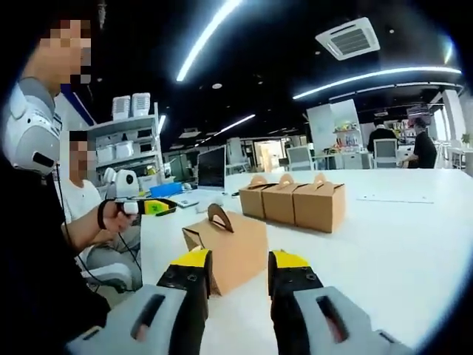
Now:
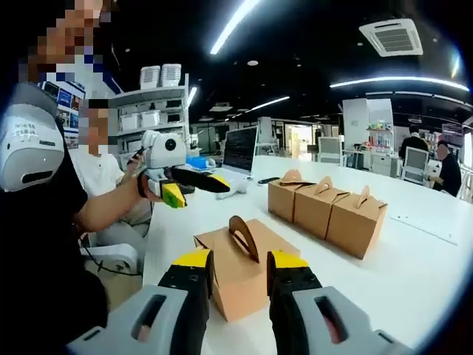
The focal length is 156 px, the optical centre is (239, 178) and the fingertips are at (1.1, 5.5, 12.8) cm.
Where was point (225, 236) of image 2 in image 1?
[206, 223]
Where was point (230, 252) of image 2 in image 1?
[213, 231]
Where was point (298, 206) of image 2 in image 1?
[266, 202]
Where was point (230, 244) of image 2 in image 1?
[212, 226]
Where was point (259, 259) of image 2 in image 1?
[233, 230]
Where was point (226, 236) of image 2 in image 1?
[207, 223]
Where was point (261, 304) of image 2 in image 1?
[249, 275]
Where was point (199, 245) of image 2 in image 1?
[189, 236]
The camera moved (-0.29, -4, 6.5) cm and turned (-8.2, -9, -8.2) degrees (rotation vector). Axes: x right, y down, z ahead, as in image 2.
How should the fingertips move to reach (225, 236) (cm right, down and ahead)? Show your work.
In image 1: (206, 223)
Lens distortion: small
With the camera's turn undone = (206, 223) rotated by (8.2, 9, 8.2) degrees = (227, 196)
Parallax in y = 196 - 236 = -40 px
Pixels from centre = 196 - 178 = 18 px
Depth = (focal length * move down - pixels from centre * move ahead) / parallax = (156 * (-4) - 18 * 6.5) / (-40) = (-624 - 117) / (-40) = -741 / (-40) = 18.5 cm
Right of the camera ~ -1.9 cm
Down from the camera ~ 7.2 cm
Offset = (right, down, depth) - fingertips = (-1.9, 7.2, 18.5) - (1.1, 5.5, 12.8) = (-3.0, 1.7, 5.7) cm
Would closing now pinch that exact spot? no
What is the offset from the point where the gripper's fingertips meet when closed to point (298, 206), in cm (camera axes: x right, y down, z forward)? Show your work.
In image 1: (266, 202)
Lens distortion: too large to triangulate
Depth by eye ~ 32.2 cm
Right of the camera ~ 13.0 cm
Down from the camera ~ 6.1 cm
Offset = (right, down, depth) - fingertips = (13.0, 6.1, 32.2) - (1.1, 5.5, 12.8) = (11.9, 0.6, 19.4) cm
Would closing now pinch that exact spot? no
